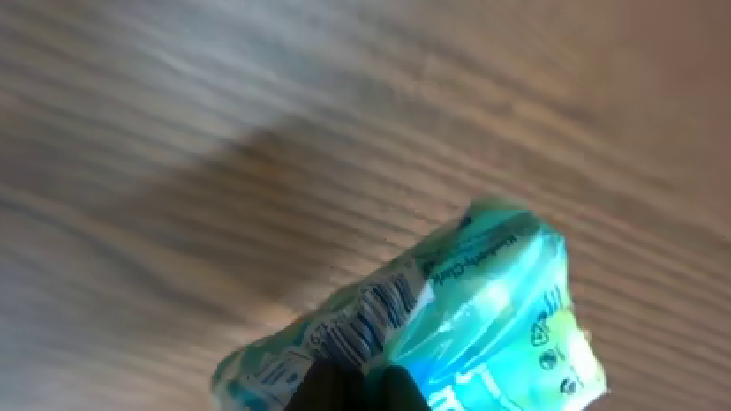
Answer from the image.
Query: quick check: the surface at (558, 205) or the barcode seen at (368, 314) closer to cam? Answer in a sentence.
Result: Of the barcode seen at (368, 314) and the surface at (558, 205), the one nearer the lens is the barcode seen at (368, 314).
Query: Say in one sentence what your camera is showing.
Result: A crinkled teal and green plastic packet with printed text lies on a brown wood-grain surface, with dark gripper tips at the bottom edge of the view.
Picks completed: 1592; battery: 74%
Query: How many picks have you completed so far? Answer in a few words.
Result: 1592 picks
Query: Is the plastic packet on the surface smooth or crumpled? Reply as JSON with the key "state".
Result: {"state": "crumpled"}
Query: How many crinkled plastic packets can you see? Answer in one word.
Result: One
